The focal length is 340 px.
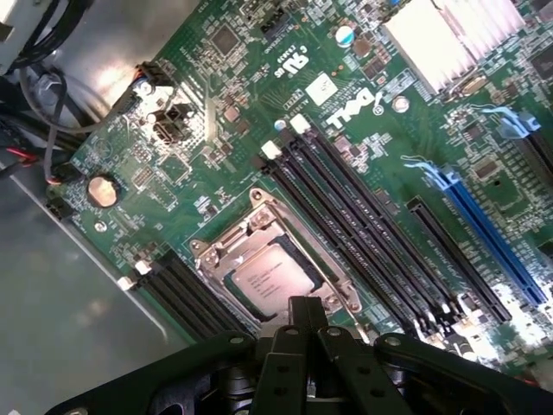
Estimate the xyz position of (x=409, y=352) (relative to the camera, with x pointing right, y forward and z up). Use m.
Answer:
(0.037, 0.094, -0.039)

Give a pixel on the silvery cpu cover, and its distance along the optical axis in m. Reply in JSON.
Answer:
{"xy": [259, 226], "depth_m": 0.207}

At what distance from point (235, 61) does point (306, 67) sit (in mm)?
38

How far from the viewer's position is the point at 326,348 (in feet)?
0.320

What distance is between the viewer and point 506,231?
185 mm

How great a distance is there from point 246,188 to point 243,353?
0.121 meters

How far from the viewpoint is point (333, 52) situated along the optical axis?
0.563 feet

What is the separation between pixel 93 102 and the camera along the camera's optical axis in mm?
219

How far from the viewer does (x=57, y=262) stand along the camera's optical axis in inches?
8.72

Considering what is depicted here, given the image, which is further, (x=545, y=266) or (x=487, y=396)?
(x=545, y=266)

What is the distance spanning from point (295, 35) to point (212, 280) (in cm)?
15.7

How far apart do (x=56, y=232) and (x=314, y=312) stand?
18.9 cm

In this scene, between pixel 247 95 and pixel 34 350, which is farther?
pixel 34 350

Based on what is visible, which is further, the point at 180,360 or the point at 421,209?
the point at 421,209

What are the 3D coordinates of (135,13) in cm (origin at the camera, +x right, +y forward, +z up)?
(-8.2, 19.6, 11.5)

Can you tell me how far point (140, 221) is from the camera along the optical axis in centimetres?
22.6

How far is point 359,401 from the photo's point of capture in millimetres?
71

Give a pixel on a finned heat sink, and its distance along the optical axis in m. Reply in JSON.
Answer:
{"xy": [441, 40], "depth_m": 0.153}

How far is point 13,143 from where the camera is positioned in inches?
9.20
